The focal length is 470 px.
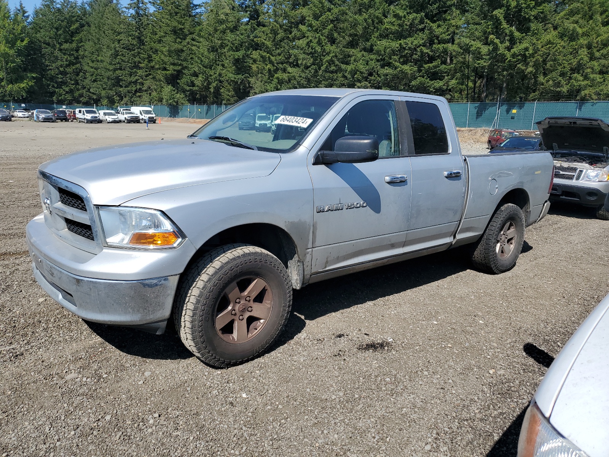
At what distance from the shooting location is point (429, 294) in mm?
4793

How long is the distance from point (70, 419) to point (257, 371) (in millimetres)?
1167

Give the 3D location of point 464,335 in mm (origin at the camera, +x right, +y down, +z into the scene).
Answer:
(1344, 897, 3902)

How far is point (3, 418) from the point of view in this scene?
263 cm

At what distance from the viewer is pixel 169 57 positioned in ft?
248

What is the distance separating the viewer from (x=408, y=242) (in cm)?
431

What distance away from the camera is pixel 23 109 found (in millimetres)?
71688

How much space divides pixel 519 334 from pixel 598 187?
6.26 metres

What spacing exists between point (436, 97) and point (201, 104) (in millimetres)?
70353

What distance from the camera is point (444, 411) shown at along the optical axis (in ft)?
9.46

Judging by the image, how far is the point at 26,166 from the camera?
1243 cm

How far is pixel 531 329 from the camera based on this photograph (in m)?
4.09

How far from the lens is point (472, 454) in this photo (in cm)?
254

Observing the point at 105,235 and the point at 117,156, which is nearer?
the point at 105,235

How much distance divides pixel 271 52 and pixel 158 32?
2933cm

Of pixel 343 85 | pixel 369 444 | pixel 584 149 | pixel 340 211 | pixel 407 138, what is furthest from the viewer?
pixel 343 85

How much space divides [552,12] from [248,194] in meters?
52.4

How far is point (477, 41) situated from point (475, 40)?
2.09 ft

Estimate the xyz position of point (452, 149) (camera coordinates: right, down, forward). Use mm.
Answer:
(1470, -789, 4633)

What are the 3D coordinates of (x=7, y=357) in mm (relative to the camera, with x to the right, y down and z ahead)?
(-2046, 891, 3213)

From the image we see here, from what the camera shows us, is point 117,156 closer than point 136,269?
No

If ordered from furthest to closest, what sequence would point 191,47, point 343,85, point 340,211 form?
point 191,47, point 343,85, point 340,211
